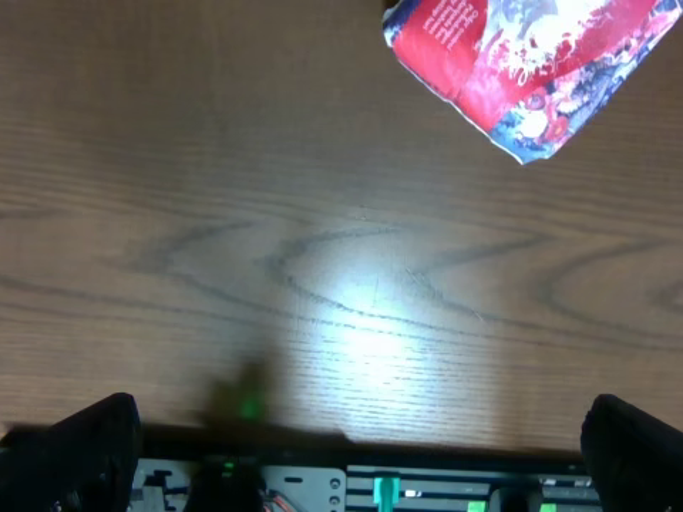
The TCP, moving up or down in the tool frame to center on the packet at 528,61, needs to go 5.8 centimetres up.
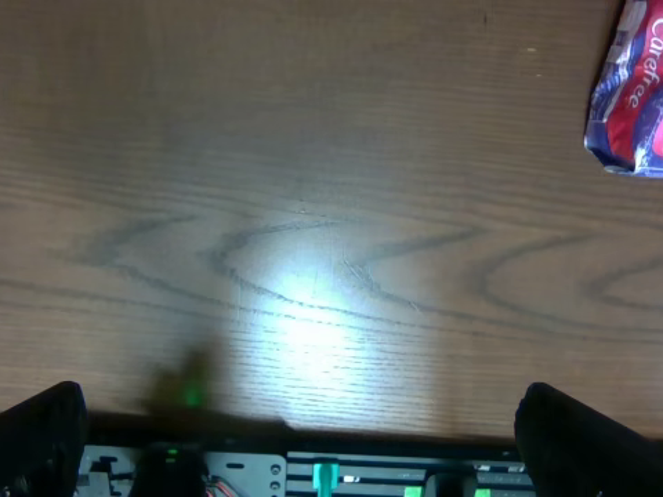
The TCP, moving up or down in the tool frame to center on the purple snack packet at 662,122, needs to go 2.0 centimetres up.
